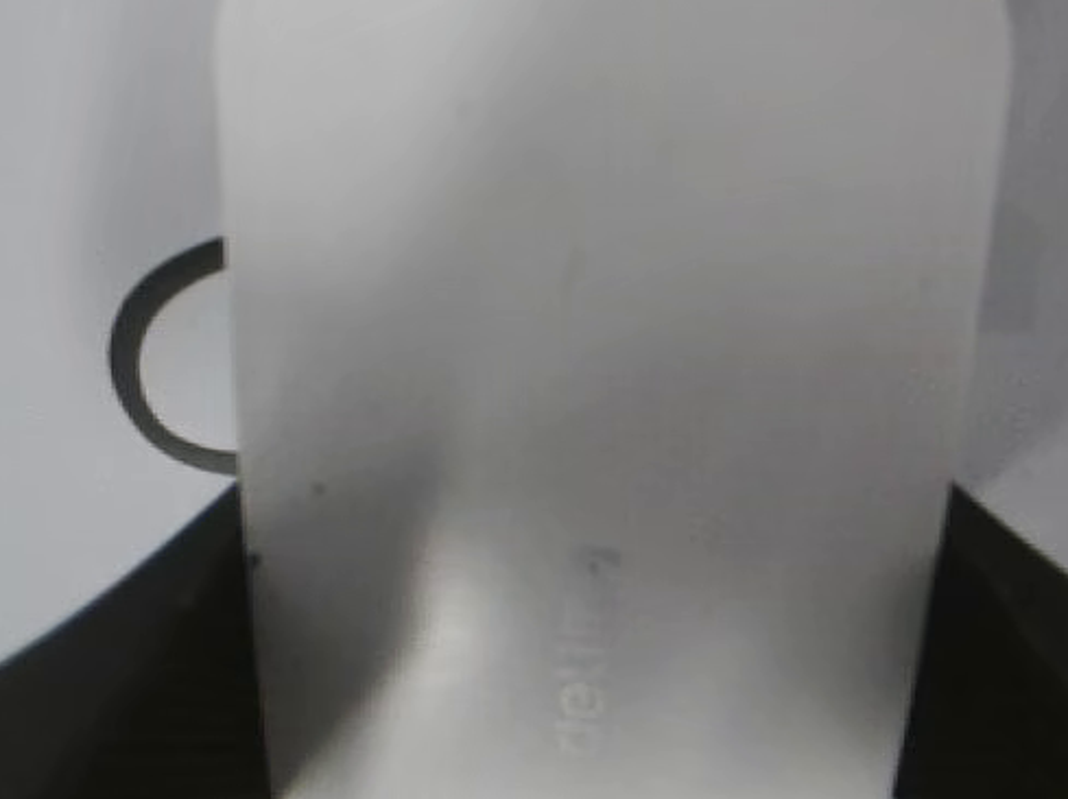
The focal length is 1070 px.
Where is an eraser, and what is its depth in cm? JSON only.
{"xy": [606, 313], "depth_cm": 8.4}
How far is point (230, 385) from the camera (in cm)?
13.8
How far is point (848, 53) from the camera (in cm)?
7.8
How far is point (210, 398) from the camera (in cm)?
13.9
